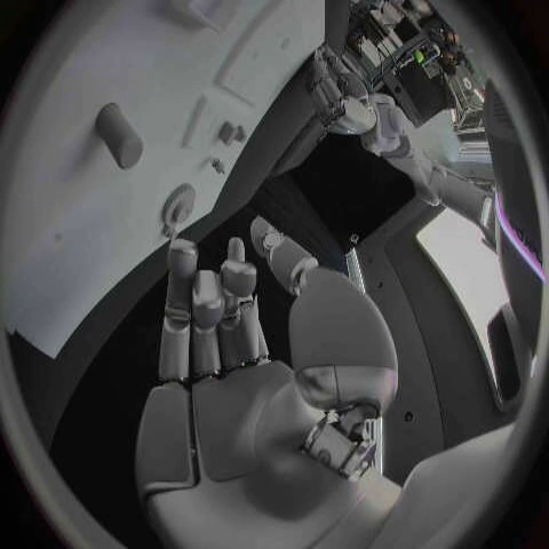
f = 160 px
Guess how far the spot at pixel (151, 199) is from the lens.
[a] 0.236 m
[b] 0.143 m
b

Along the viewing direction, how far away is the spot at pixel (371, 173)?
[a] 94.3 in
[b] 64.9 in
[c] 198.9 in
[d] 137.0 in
a

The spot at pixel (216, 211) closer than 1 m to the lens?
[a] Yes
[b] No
a

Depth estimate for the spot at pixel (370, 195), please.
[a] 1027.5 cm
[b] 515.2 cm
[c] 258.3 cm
c

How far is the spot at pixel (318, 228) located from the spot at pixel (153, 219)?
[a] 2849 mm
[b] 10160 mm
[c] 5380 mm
a

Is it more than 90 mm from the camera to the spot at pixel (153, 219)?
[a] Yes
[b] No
a

